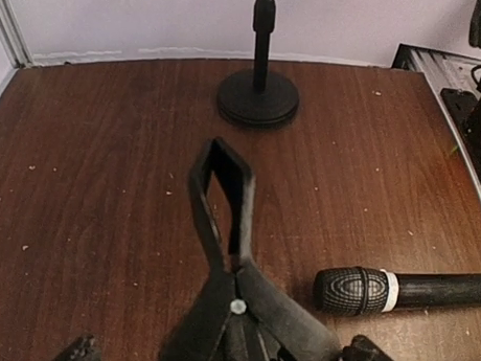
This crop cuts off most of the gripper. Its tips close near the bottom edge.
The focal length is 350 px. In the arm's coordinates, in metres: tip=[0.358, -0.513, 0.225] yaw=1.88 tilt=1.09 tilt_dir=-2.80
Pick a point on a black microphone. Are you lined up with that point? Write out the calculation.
Black microphone: pixel (350, 290)
Spot straight below the gripper: (223, 357)
Gap right in the image ≈ 0.097 m
Gap up in the image ≈ 0.077 m
Image right, in the arm's axes = (cos(yaw), sin(yaw)) = (cos(1.88), sin(1.88)) = (-0.304, 0.953)
Image up, in the arm's axes = (-sin(yaw), cos(yaw)) = (-0.953, -0.304)
Move = gap right × image right + gap up × image up = 0.097 × (-0.304, 0.953) + 0.077 × (-0.953, -0.304) = (-0.103, 0.069) m
Target = tip + move = (0.358, -0.513) + (-0.103, 0.069) = (0.255, -0.444) m
Length of the move = √((-0.103)² + 0.069²) = 0.124 m
Lined up (within 0.02 m)? 0.124 ≥ 0.02, so no
